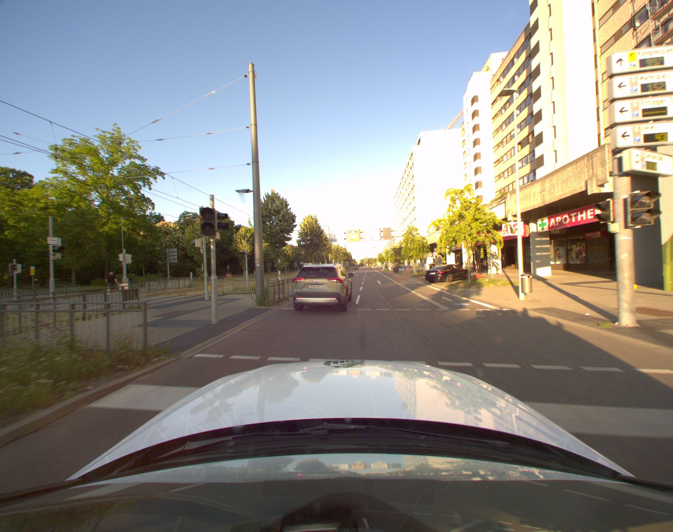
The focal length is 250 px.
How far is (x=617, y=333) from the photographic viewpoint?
5630 millimetres

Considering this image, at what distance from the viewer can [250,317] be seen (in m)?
8.16

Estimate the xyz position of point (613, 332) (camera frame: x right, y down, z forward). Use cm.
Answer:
(619, 153, 573)

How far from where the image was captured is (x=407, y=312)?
8.71 metres

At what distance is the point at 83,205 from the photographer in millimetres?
29578

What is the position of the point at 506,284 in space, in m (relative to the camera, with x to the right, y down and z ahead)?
(10.56, 1.26, 16.09)

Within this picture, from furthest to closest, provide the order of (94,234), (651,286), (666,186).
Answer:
(94,234)
(651,286)
(666,186)

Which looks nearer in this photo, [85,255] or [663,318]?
[663,318]

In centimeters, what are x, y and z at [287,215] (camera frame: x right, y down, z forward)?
(-375, -342, 1764)

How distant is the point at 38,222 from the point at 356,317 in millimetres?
41405

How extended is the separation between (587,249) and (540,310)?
63.0 feet

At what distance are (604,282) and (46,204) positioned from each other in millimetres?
50284

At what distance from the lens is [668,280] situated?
9896 mm

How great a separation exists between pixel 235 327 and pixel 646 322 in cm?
1043

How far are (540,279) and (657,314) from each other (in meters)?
11.2

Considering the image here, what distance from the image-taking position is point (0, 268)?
4295cm

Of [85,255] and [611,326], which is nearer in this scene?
[611,326]

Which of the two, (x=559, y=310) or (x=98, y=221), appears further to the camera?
(x=98, y=221)

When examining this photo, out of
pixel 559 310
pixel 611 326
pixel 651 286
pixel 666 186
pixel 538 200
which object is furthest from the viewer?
pixel 538 200

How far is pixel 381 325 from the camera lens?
22.4 ft

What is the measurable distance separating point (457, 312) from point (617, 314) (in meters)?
3.72

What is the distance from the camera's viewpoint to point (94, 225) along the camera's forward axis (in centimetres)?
2781

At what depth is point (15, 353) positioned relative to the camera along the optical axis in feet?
12.9
